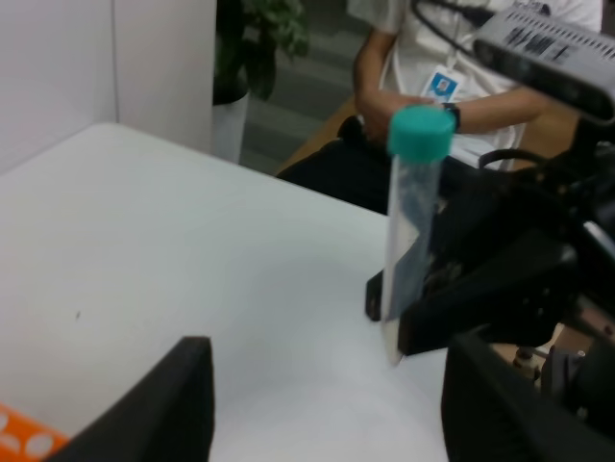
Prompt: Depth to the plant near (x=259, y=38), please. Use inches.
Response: approx. 56.2 inches

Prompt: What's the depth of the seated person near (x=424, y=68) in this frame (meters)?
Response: approx. 1.198 meters

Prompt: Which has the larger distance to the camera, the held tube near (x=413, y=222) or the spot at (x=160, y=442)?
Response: the held tube near (x=413, y=222)

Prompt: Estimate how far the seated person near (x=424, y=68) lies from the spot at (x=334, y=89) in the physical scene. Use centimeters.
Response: approx. 145.0 centimeters

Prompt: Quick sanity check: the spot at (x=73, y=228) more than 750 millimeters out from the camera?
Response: no

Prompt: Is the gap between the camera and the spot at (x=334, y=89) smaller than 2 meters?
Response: no

